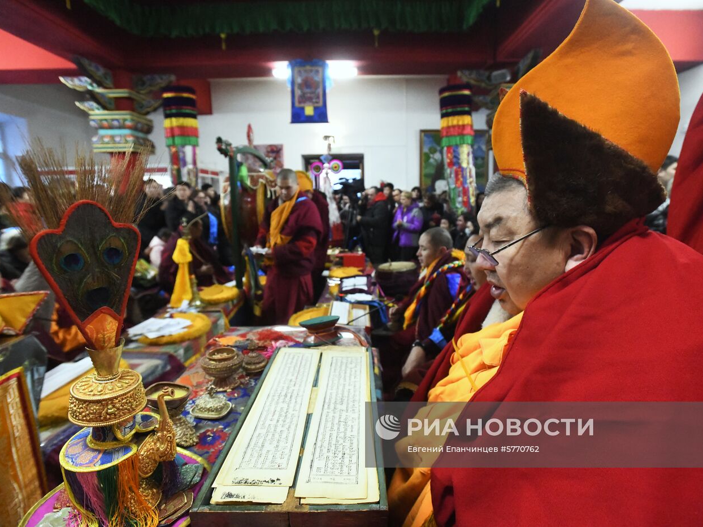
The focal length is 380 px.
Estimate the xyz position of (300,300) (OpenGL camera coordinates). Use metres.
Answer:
(-0.51, -0.37, -3.81)

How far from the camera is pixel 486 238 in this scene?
877mm

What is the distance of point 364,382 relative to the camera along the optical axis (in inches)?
46.2

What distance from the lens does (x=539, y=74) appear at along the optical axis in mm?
761

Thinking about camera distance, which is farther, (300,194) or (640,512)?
(300,194)

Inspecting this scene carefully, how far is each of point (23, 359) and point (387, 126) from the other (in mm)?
8997

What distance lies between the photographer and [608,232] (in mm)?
741

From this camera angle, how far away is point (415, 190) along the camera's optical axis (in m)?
7.02

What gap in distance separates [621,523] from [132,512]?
844mm

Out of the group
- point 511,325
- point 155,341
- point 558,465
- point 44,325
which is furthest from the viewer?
point 155,341

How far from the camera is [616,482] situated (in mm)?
537

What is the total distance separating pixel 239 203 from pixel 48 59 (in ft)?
17.6

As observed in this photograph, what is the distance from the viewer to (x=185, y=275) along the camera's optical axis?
2.96 metres

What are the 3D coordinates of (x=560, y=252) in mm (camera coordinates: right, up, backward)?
(446, 23, -788)

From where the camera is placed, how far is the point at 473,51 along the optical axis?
533 centimetres

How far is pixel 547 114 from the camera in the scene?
26.5 inches

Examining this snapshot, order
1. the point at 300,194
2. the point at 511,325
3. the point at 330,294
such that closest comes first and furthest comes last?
the point at 511,325, the point at 330,294, the point at 300,194

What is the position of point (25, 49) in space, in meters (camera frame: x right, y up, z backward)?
(-5.06, 3.33, -6.07)

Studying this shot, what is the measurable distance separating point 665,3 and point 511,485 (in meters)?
6.56

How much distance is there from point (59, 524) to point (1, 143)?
10717 mm

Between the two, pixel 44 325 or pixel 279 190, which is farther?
pixel 279 190

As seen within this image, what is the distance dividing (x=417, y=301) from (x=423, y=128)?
7623 millimetres

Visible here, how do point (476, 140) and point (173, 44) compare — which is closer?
point (173, 44)
